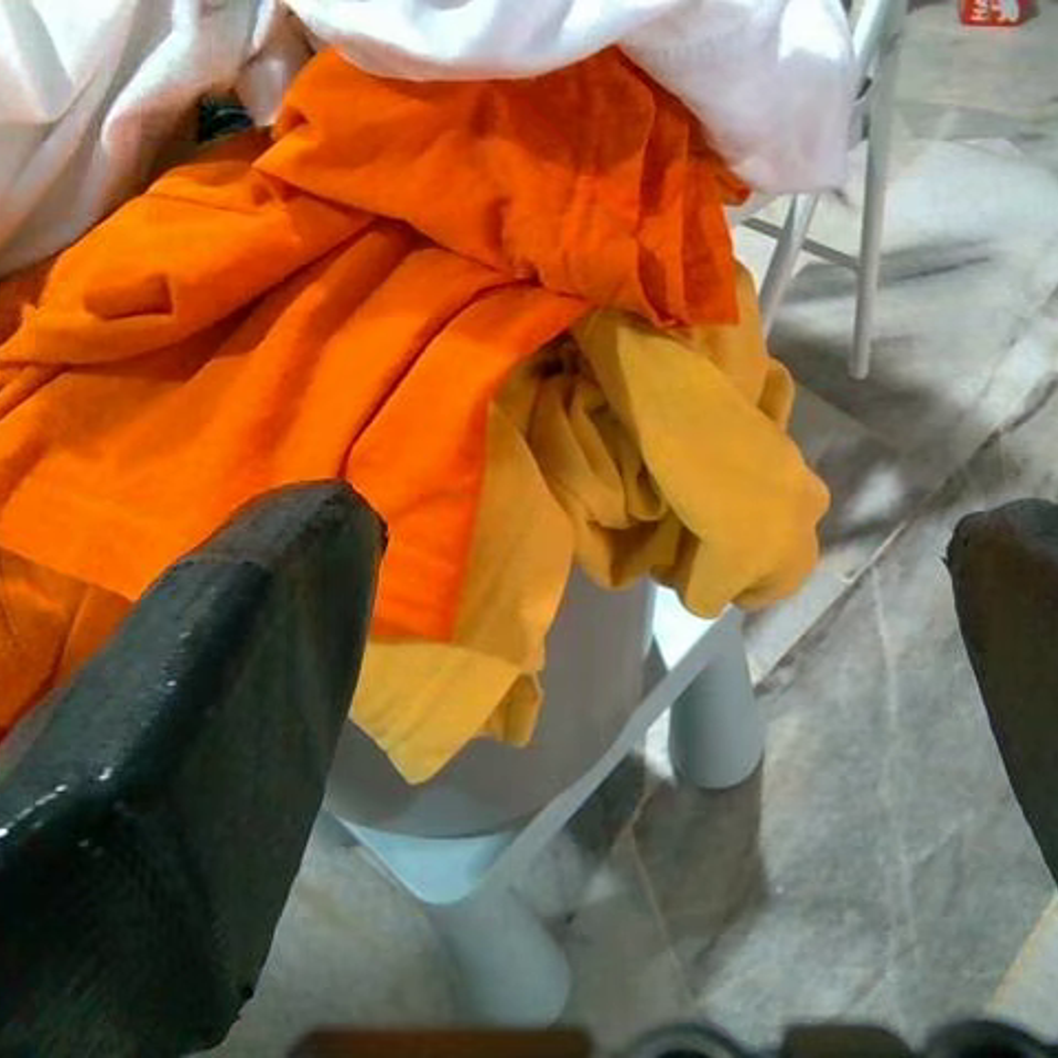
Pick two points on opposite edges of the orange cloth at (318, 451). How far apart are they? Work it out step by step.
Real span ≈ 14.4 cm
Edges: (136, 199), (449, 632)
Apparent span = √((449 − 136)² + (632 − 199)²) = 534 px
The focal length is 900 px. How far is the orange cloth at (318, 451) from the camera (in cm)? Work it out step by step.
Distance = focal length × real span / apparent span = 900 × 14.4 / 534 = 24.3 cm
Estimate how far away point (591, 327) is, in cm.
25.0
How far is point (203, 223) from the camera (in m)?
0.24
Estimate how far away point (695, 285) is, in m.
0.24
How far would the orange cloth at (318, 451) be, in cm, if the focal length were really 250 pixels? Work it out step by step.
Distance = focal length × real span / apparent span = 250 × 14.4 / 534 = 6.7 cm
